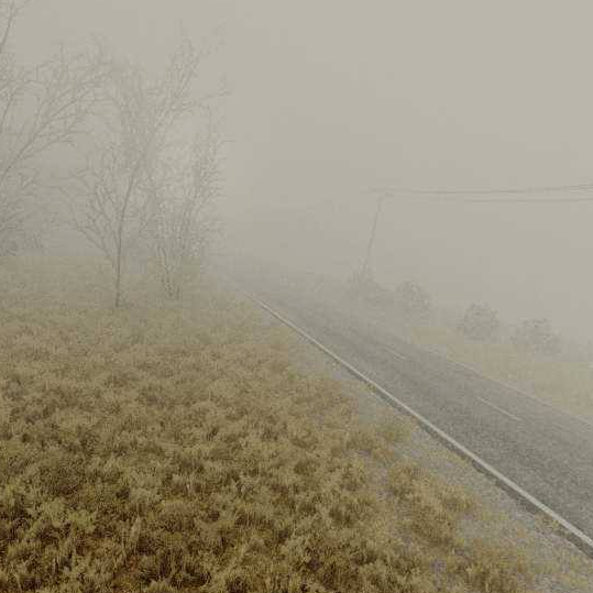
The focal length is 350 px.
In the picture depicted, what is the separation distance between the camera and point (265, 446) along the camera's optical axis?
7411mm

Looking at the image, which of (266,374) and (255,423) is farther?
(266,374)

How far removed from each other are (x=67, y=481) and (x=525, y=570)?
7759 millimetres

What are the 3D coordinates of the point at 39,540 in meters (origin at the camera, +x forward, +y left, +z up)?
(4.73, 3.47, -3.31)

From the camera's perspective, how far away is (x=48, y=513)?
509 cm

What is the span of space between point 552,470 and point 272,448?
23.3 ft

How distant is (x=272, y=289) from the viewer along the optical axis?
3415cm

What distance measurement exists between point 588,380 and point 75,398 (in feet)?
79.4

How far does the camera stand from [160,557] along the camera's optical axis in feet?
15.9

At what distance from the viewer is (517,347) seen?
24.9 meters

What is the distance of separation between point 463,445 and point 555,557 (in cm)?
335

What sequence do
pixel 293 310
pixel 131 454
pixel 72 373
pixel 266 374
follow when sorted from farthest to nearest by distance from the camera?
pixel 293 310
pixel 266 374
pixel 72 373
pixel 131 454

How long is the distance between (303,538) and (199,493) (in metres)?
2.12

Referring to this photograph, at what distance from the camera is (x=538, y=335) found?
78.1ft

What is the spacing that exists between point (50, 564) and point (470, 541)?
257 inches

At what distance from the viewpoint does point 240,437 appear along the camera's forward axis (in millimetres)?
8400

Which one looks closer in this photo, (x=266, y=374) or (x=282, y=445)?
(x=282, y=445)

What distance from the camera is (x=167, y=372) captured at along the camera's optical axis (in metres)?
10.7

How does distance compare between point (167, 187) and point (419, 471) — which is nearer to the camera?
point (419, 471)

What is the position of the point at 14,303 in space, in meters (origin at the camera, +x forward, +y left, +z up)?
(15.11, 11.80, -0.32)

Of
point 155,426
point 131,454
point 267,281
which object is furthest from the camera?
point 267,281

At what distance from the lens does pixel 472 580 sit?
514 cm

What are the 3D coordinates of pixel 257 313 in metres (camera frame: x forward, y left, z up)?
(21.83, 2.35, -1.08)
